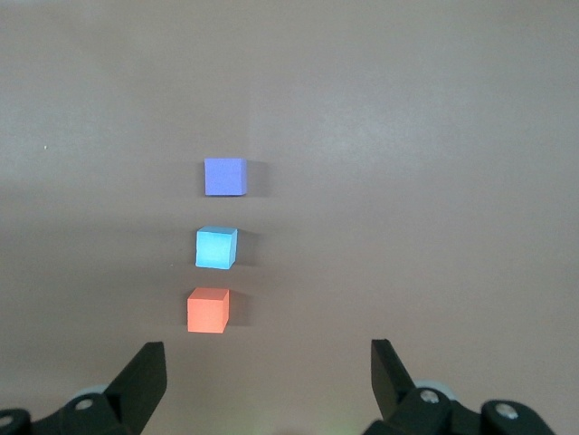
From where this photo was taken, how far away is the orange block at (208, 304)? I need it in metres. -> 0.609 metres.
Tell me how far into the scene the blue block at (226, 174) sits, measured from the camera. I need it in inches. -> Looks like 22.4 inches.
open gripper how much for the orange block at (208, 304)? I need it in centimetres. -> It's about 7.0 centimetres across.
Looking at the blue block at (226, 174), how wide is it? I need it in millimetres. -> It's about 66 millimetres across.
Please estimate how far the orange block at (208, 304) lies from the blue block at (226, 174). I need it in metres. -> Approximately 0.227 metres.
